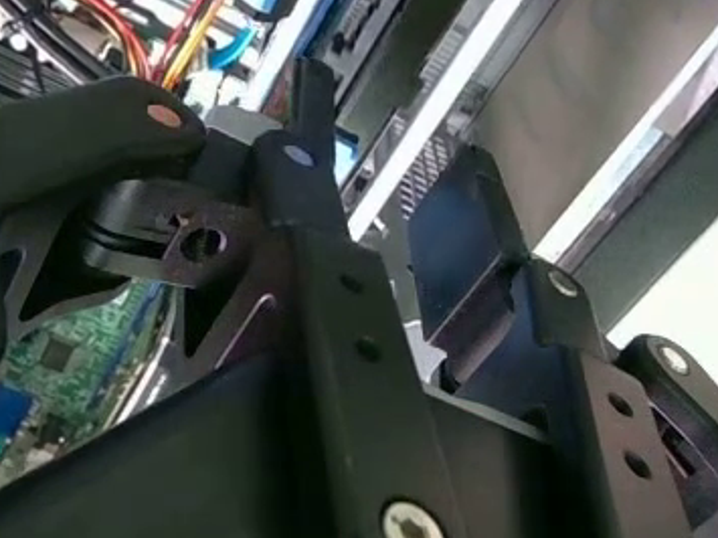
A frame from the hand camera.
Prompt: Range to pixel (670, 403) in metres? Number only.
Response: 0.117

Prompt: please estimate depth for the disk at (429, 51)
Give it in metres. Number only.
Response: 0.183

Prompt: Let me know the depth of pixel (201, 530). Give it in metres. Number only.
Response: 0.066

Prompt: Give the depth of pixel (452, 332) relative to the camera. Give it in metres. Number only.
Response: 0.134

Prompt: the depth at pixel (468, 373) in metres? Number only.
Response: 0.126

